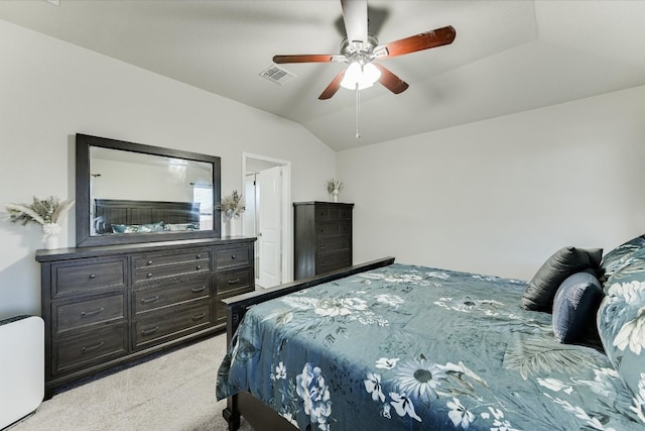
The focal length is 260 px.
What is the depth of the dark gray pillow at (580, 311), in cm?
117.4
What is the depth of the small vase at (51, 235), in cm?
215.6
